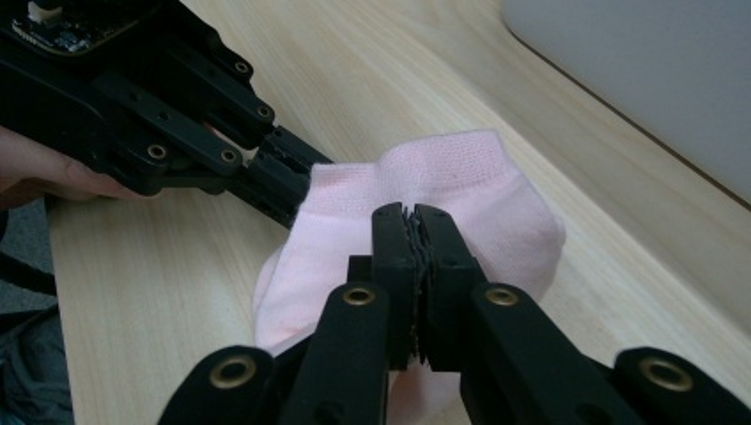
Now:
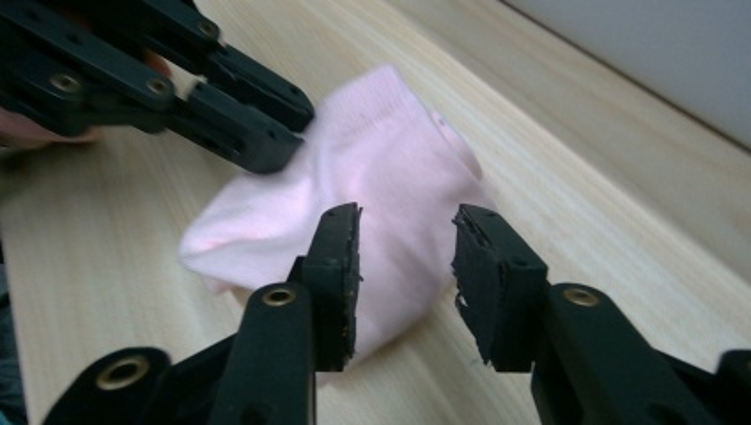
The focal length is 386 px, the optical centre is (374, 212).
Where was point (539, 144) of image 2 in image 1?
[588, 217]
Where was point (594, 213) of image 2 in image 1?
[643, 294]
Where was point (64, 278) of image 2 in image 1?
[115, 317]
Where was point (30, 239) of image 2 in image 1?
[82, 273]
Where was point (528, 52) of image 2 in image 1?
[578, 119]
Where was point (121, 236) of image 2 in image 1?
[171, 278]
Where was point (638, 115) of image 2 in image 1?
[688, 196]
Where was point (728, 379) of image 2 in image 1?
on the gripper
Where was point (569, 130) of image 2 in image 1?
[618, 205]
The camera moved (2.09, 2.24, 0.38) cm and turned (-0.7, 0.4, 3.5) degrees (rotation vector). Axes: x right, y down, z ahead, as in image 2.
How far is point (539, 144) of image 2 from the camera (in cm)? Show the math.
In image 1: (588, 217)
Lens distortion: small
Without the rotation = (588, 217) rotated by (0.7, -0.4, -3.5) degrees = (584, 199)
Shift in y = 199 − 144 = 55 px
Pixels from centre = 199 − 212 = -13 px
Depth = (focal length × move down − pixels from centre × move ahead) / shift = (386 × 2.24 − (-13) × 0.38) / 55 = (864.64 − (-4.94)) / 55 = 869.58 / 55 = 15.8 cm
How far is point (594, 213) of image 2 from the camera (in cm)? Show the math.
In image 1: (643, 294)
Lens distortion: small
Without the rotation = (643, 294) rotated by (0.7, -0.4, -3.5) degrees = (643, 272)
Shift in y = 272 − 213 = 59 px
Pixels from centre = 272 − 212 = 60 px
Depth = (focal length × move down − pixels from centre × move ahead) / shift = (386 × 2.24 − 60 × 0.38) / 59 = (864.64 − 22.8) / 59 = 841.84 / 59 = 14.3 cm
